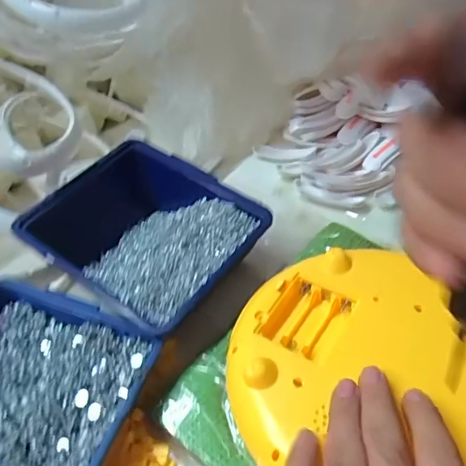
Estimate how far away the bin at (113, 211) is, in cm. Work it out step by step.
Opposite edges: (63, 185), (206, 297)
Actual size ~ 15.4 cm
Size in the image = sqrt((206 - 63)**2 + (297 - 185)**2) = 182 px
Focal length ~ 460 px
Depth = focal length * actual size / size in the image = 460 * 15.4 / 182 = 38.9 cm
